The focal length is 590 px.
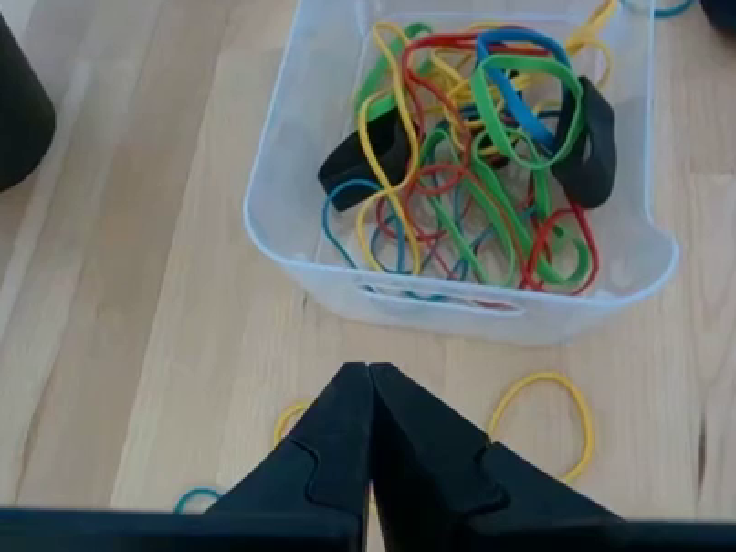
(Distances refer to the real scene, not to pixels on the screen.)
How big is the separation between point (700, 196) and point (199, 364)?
236mm

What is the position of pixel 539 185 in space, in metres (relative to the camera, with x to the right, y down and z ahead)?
(0.071, -0.038, 0.262)

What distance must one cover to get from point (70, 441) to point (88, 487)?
2.4cm

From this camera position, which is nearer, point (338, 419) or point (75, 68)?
point (338, 419)

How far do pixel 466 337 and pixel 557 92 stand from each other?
121 mm

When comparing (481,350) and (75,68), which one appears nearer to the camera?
(481,350)

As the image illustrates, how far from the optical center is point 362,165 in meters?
0.271

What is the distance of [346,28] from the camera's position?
0.305 meters

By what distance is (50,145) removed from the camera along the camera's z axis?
1.076 feet

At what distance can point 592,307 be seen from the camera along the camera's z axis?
19.1 centimetres

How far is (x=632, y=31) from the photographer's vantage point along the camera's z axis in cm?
30.9

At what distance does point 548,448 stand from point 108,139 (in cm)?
27.7

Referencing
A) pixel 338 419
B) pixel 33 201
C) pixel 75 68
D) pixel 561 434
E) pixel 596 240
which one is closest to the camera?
pixel 338 419

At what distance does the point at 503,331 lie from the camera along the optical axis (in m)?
0.249

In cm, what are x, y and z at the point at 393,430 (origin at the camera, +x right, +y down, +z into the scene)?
(0.3, 2.1, 8.3)

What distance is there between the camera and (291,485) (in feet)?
0.202

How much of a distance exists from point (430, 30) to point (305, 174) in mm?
117

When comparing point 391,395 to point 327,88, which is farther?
point 327,88

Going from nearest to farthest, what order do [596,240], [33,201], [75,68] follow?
[596,240] < [33,201] < [75,68]

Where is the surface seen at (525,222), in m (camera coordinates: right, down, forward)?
(0.067, -0.023, 0.267)

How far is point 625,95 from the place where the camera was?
29.3 cm

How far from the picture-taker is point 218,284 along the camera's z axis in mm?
285

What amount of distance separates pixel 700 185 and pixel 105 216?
0.948ft
